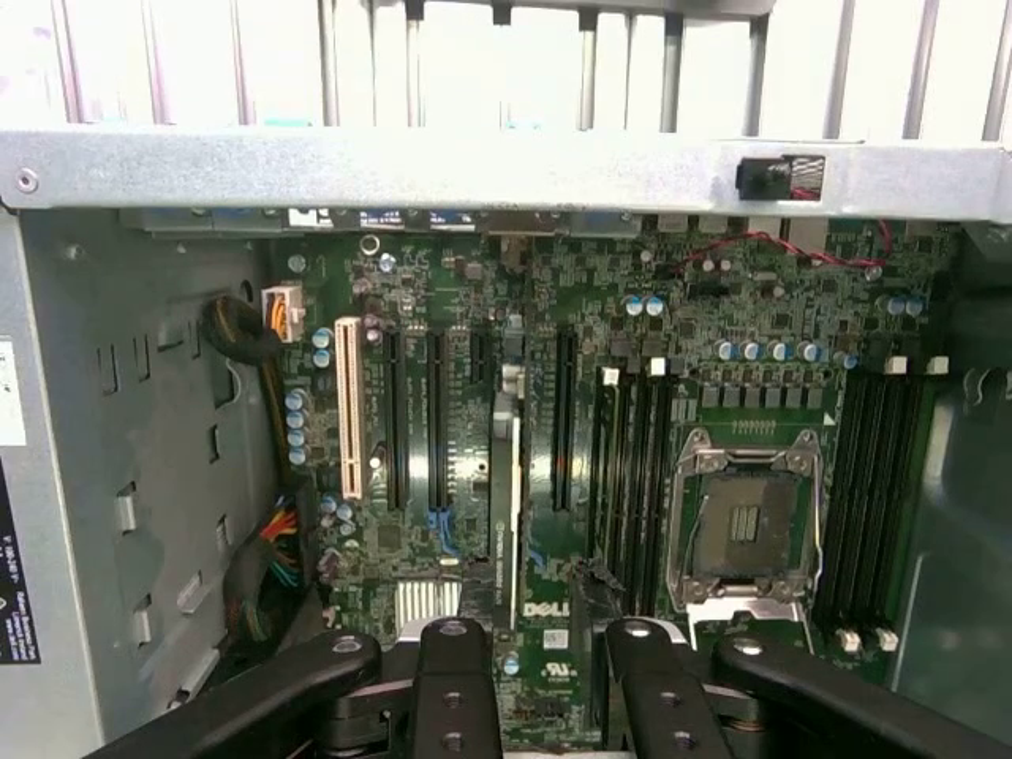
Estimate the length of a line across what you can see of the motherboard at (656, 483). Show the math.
Physical span ≈ 30.7 cm
Endpoints: (312, 477), (916, 488)
Span in the image = sqrt((916 - 312)^2 + (488 - 477)^2) = 604 px
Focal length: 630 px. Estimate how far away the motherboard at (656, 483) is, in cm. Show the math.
Depth = focal length * physical span / span in the image = 630 * 30.7 / 604 = 32.0 cm
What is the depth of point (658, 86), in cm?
29.1
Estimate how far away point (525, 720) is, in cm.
34.3
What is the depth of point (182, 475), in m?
0.22
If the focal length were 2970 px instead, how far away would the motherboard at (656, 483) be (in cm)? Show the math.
Depth = focal length * physical span / span in the image = 2970 * 30.7 / 604 = 151.0 cm
